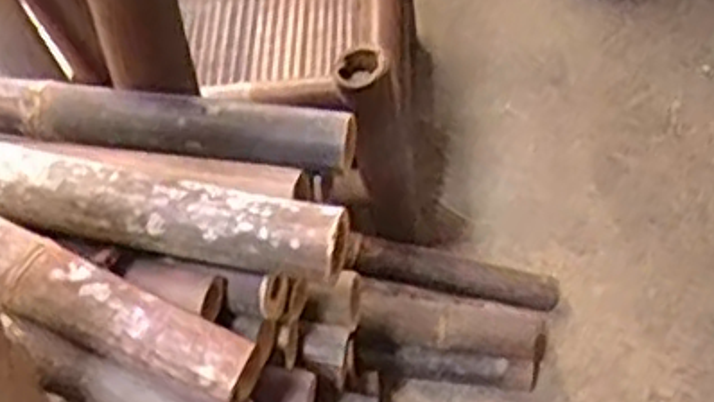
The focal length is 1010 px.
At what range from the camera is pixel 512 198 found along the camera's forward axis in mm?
1874

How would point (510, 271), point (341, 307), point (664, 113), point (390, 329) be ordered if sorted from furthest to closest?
1. point (664, 113)
2. point (510, 271)
3. point (390, 329)
4. point (341, 307)

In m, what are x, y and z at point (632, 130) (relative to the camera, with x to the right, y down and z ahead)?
(0.552, -0.142, 2.025)

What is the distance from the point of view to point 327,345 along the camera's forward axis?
1.292 meters

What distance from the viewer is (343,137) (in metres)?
1.057

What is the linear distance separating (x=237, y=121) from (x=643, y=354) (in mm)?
919

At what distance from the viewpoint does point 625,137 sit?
79.32 inches

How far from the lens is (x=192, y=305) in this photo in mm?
1010

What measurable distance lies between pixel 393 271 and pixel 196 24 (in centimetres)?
57.2

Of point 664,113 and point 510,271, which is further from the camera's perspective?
point 664,113

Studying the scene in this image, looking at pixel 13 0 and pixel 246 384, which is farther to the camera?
pixel 13 0

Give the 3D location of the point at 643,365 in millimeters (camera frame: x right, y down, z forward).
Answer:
(477, 273, 1671)

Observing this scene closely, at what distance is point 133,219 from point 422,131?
2.828 ft

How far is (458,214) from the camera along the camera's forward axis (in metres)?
1.817

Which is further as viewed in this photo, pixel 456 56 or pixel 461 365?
pixel 456 56

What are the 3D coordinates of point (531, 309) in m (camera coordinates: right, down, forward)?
(0.299, 0.186, 1.720)

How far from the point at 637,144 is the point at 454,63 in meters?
0.404

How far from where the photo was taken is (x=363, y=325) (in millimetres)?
1583

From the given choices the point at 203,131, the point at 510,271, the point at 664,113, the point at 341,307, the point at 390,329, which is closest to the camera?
the point at 203,131

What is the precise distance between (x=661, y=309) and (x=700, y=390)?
6.04 inches

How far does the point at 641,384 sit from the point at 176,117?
96.7 centimetres

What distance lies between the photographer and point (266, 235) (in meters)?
0.965

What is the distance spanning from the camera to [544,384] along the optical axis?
1646 mm
